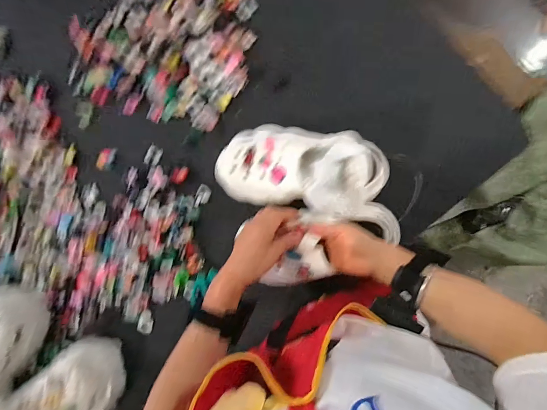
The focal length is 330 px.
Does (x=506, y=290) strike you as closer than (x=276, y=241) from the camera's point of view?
No

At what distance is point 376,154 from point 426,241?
0.336 meters

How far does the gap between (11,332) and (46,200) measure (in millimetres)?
244

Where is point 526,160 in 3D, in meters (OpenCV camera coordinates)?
(0.549, -0.097, 0.669)

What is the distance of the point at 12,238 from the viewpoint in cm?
69.3

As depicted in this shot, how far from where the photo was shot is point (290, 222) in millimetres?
462

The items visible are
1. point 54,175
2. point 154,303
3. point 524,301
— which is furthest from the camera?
point 524,301

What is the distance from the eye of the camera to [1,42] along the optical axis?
74.2 cm

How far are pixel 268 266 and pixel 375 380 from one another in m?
0.242

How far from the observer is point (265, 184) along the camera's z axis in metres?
0.527

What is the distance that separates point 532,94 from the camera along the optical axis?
642 mm

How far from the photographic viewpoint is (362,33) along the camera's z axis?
0.660 meters

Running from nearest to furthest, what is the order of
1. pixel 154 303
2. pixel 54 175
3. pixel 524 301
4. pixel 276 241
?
pixel 276 241, pixel 154 303, pixel 54 175, pixel 524 301

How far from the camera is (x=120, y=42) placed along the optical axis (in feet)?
2.192

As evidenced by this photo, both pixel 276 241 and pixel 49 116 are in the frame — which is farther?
pixel 49 116

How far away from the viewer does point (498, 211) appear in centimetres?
69.9

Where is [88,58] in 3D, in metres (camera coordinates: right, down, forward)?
(-0.336, -0.266, 0.681)

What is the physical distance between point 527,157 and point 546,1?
305mm

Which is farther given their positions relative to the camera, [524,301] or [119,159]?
[524,301]

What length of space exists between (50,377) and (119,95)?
20.11 inches

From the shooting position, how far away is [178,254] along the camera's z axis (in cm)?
61.6

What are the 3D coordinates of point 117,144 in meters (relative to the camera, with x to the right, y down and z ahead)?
(-0.288, -0.110, 0.670)

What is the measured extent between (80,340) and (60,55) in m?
0.582
